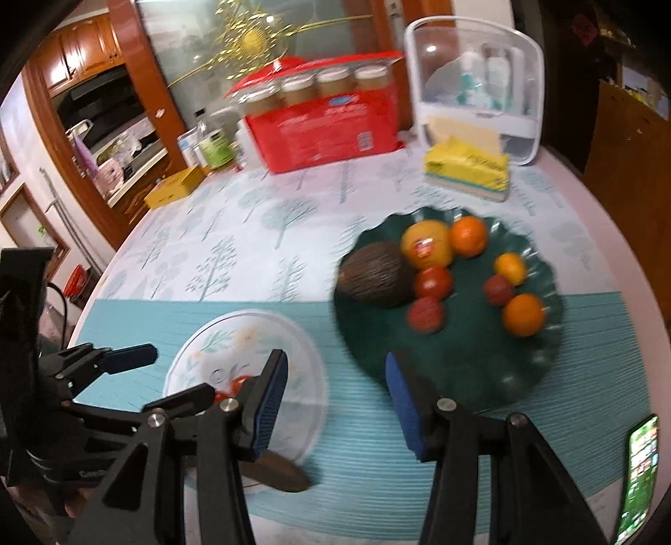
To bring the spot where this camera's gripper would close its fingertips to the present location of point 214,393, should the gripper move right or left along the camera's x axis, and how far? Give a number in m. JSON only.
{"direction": "left", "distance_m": 0.082}

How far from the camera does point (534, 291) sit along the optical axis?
20.6 centimetres

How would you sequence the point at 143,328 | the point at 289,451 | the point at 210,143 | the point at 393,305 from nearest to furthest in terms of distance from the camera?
the point at 289,451
the point at 393,305
the point at 143,328
the point at 210,143

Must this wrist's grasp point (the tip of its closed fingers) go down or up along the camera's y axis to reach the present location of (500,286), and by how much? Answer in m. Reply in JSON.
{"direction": "up", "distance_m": 0.038}

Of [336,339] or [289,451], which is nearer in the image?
[289,451]

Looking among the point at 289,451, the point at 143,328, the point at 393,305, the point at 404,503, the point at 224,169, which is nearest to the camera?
the point at 404,503

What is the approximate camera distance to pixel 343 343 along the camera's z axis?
8.20 inches

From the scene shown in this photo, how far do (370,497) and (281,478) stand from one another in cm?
7.0

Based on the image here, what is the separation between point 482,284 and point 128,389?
460 millimetres

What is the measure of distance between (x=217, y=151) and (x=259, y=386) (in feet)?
2.168

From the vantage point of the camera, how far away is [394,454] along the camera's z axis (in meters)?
0.168

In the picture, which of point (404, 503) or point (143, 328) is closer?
point (404, 503)

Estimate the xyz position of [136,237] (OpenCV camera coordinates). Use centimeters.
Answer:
(-52.8, -13.3, 51.4)

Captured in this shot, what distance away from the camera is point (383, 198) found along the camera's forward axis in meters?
0.365

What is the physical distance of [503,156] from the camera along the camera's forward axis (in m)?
0.304

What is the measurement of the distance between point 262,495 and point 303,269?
0.250 m

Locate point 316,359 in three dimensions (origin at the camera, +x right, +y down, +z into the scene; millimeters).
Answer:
(-19, 67, 234)

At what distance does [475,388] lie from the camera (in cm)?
17.3

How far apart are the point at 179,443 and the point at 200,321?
0.262 m

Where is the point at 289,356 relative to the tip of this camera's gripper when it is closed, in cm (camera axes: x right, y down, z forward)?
(-4.7, 2.9, 11.2)

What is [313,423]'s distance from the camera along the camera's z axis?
0.647ft

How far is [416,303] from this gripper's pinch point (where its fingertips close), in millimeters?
111

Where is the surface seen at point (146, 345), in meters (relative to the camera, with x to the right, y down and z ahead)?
(-0.165, 0.049, 0.174)

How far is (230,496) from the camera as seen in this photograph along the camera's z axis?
0.134ft

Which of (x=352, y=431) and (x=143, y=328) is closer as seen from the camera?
(x=352, y=431)

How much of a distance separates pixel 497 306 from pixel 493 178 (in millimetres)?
206

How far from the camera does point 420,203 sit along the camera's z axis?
341mm
